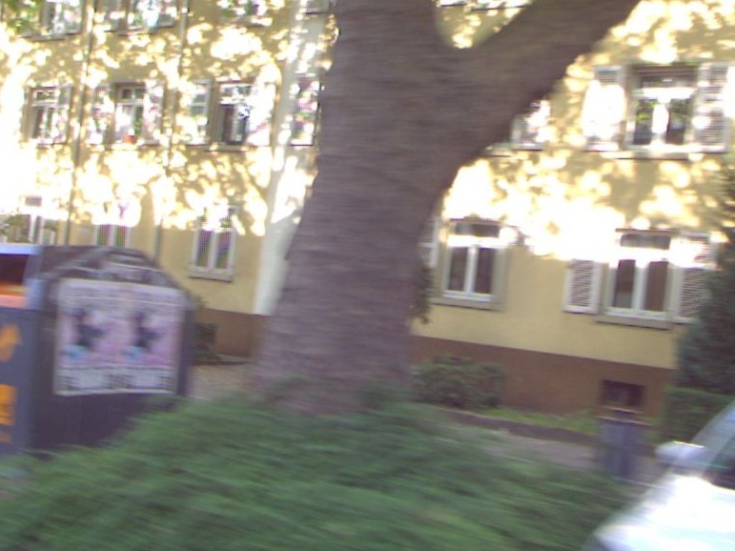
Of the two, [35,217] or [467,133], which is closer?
[467,133]

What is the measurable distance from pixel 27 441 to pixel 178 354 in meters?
1.57

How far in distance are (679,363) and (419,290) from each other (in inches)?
328

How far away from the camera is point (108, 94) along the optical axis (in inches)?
980

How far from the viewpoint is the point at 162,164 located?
77.7ft

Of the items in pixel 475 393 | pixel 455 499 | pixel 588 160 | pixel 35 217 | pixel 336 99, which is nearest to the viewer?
pixel 455 499

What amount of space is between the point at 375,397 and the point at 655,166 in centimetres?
1261

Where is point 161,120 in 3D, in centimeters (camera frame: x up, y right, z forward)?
(370, -512, 2379)

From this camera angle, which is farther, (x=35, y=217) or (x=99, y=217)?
(x=35, y=217)

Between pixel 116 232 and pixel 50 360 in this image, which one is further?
pixel 116 232

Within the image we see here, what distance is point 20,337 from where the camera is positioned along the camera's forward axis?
6.75 metres

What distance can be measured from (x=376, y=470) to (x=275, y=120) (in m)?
17.2

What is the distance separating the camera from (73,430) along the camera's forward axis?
6.96 meters

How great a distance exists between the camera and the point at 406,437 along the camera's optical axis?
20.1 ft

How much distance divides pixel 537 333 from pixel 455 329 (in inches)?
69.8

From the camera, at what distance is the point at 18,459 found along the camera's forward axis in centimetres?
663

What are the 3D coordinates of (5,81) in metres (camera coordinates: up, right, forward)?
(5.29, -10.34, 27.34)

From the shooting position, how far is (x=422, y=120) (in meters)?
6.28

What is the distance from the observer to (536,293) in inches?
712

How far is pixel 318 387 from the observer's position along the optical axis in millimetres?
5928

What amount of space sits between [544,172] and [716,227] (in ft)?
16.7

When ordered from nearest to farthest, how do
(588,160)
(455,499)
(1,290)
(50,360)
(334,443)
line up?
(455,499), (334,443), (50,360), (1,290), (588,160)

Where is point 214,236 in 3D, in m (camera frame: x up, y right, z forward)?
(0.86, -3.64, 22.48)
